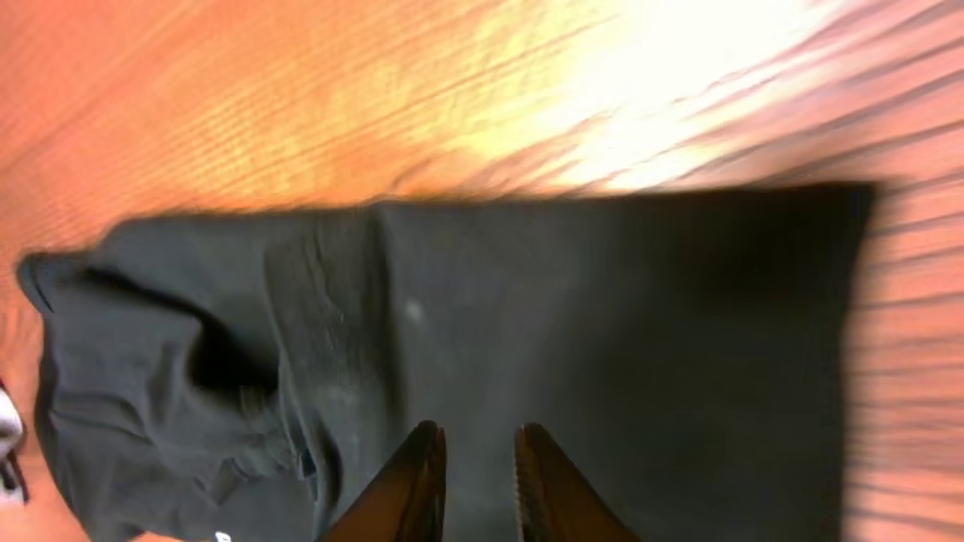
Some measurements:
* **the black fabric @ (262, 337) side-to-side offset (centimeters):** 9.8 left
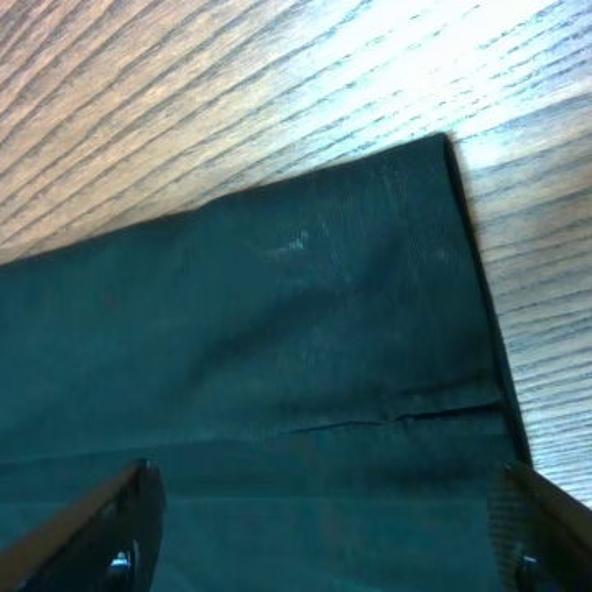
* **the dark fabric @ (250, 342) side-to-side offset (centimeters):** 3.1 left
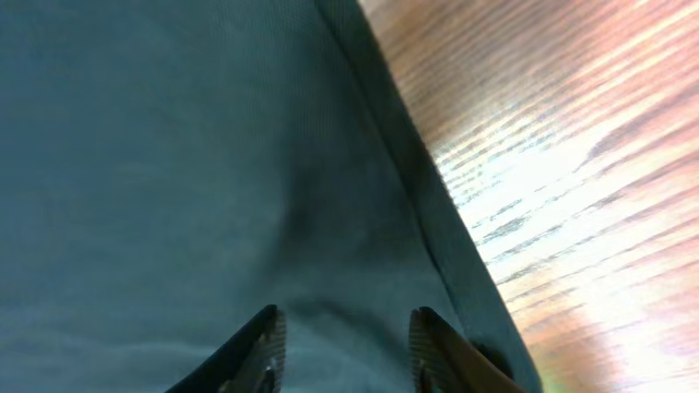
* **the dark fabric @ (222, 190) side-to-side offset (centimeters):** 4.2 left
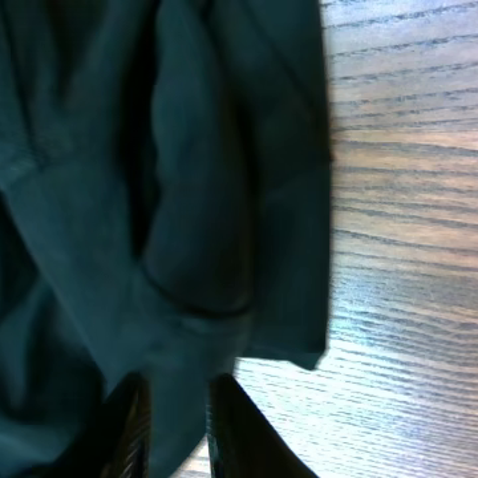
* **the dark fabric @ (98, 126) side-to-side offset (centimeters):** 3.3 left
